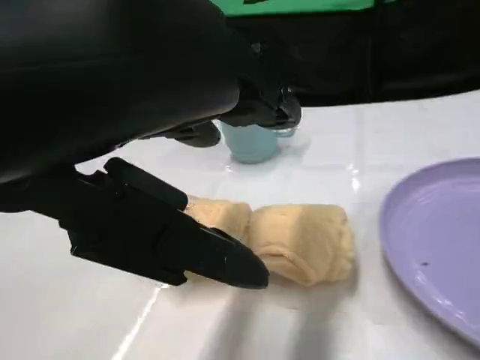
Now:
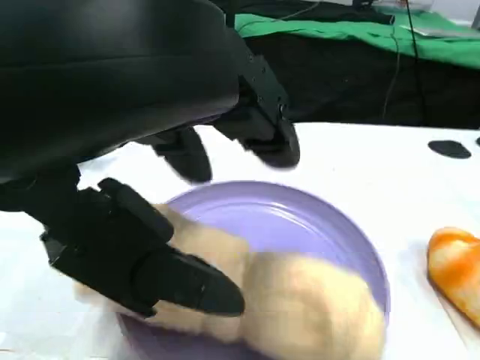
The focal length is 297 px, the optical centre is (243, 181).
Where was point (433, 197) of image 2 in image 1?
out of view
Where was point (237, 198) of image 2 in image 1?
[464, 175]
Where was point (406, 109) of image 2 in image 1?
out of view
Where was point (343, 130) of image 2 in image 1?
out of view
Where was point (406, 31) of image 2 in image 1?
out of view
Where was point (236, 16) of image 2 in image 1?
out of view
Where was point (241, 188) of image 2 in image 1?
[469, 164]
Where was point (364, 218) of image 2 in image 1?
out of view
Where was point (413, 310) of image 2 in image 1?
out of view
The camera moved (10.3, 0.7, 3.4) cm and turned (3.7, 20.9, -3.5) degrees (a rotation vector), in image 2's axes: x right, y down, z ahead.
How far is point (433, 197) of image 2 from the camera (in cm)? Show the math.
In image 1: out of view, so can't triangulate
Depth ≈ 33.5 cm
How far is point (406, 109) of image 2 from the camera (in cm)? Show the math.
In image 1: out of view, so can't triangulate
Depth ≈ 78.6 cm
